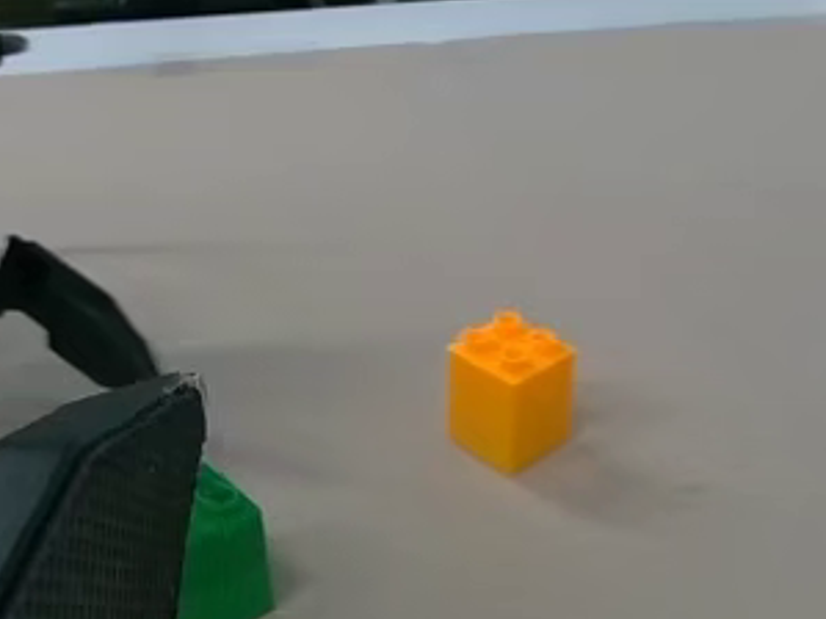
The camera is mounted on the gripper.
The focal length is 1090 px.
If the green cube at (x=227, y=587) and the yellow-orange cube at (x=509, y=366) were packed in a box in reverse order from how the photo shows them, which side would the green cube at (x=227, y=587) be on, left or right?
=> right
Suppose the green cube at (x=227, y=587) is to be moved into the yellow-orange cube at (x=509, y=366)'s column of the photo. Is the needed shift toward the left?
=> no
